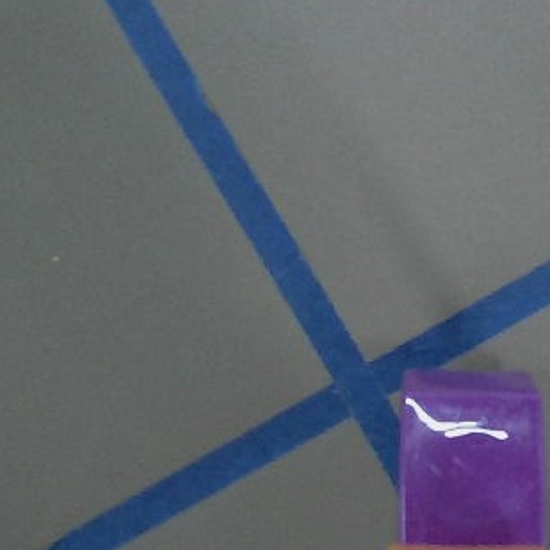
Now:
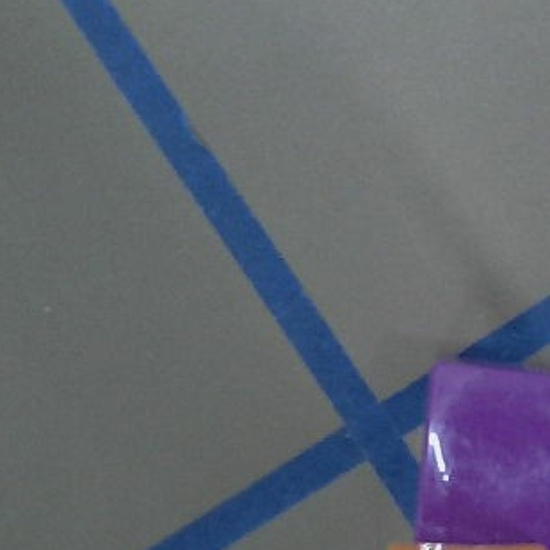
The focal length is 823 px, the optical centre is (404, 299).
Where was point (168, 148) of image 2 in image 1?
[179, 112]
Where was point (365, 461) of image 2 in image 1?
[351, 417]
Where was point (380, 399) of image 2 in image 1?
[367, 359]
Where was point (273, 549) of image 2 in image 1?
[259, 496]
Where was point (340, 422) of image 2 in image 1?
[329, 379]
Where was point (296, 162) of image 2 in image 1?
[301, 132]
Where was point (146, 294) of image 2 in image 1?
[152, 250]
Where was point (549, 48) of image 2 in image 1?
[544, 39]
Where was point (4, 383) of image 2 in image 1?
[11, 327]
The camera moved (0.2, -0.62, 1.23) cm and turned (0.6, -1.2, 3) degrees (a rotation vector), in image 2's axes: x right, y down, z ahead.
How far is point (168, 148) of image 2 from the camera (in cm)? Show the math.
Same point in image 1: (179, 112)
Lens distortion: small
Without the rotation = (179, 112) rotated by (-0.6, 1.2, -3) degrees = (189, 134)
Disparity in x = 189 - 168 = 21 px
Pixels from centre = 189 - 404 = -215 px
Depth = (focal length * move right - pixels from centre * move ahead) / disparity = (823 * 0.2 - (-215) * 1.23) / 21 = (164.6 - (-264.45)) / 21 = 429.05 / 21 = 20.4 cm
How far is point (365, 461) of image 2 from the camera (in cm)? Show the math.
Same point in image 1: (351, 417)
Lens distortion: small
Without the rotation = (351, 417) rotated by (-0.6, 1.2, -3) degrees = (375, 428)
Disparity in y = 428 - 461 = -33 px
Pixels from centre = 428 - 299 = 129 px
Depth = (focal length * move down - pixels from centre * move ahead) / disparity = (823 * (-0.62) - 129 * 1.23) / (-33) = (-510.26 - 158.67) / (-33) = -668.93 / (-33) = 20.3 cm
